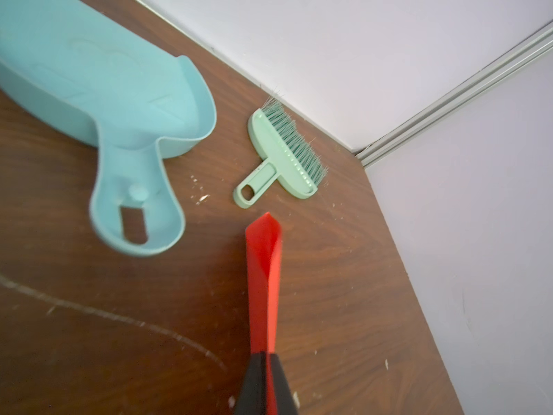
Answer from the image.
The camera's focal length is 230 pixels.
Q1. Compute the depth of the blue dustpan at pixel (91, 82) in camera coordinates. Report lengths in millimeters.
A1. Roughly 151 millimeters from the viewpoint.

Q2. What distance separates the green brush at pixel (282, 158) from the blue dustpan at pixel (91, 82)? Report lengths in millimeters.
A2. It's about 185 millimeters.

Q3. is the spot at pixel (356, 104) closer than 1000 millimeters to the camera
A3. Yes.

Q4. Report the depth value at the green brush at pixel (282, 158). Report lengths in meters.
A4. I'd say 0.282 meters.

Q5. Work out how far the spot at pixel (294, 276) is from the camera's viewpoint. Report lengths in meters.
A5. It's roughly 0.219 meters from the lens.

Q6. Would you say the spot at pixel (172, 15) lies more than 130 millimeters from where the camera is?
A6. Yes.

